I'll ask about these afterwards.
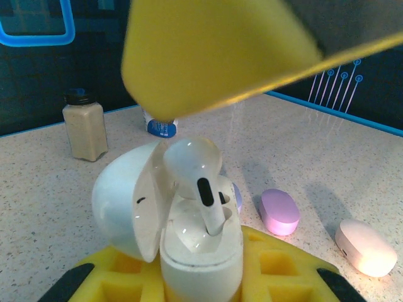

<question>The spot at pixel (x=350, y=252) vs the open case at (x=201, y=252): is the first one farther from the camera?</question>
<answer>Yep</answer>
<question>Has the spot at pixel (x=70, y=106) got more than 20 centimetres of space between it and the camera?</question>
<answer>Yep</answer>
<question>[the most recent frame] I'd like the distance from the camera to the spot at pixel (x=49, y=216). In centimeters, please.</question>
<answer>28.2</answer>
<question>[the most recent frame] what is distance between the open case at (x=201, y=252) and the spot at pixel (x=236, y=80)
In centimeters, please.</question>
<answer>3.8</answer>
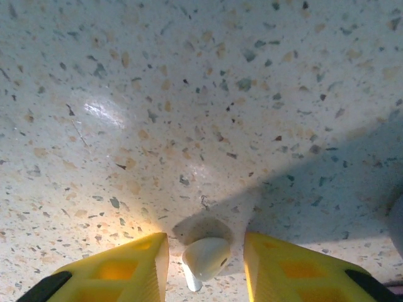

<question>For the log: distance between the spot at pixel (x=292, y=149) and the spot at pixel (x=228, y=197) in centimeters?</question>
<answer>2.6</answer>
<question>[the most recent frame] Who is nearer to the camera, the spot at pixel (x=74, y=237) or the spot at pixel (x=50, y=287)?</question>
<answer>spot at pixel (x=50, y=287)</answer>
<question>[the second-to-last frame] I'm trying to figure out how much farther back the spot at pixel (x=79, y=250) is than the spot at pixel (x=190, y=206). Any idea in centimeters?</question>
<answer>17.7</answer>
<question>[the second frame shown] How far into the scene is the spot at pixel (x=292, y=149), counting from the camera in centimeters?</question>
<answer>7.2</answer>
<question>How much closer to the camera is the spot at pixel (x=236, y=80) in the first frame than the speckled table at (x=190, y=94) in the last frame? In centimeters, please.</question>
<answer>2.5</answer>
